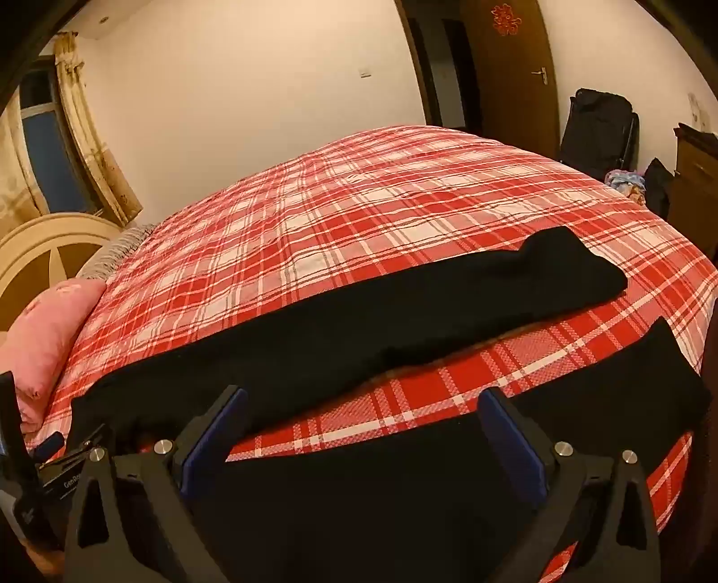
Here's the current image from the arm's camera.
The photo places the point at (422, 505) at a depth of 15.6 cm.
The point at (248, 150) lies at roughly 164.7 cm from the camera.
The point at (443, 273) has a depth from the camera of 31.0 cm.
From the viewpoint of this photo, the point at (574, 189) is 40.6 cm away.
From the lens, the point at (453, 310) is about 26.8 cm away.
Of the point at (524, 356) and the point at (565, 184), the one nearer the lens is the point at (524, 356).
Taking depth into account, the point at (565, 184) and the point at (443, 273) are 42.8 cm apart.
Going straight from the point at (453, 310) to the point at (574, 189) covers 45.3 cm.
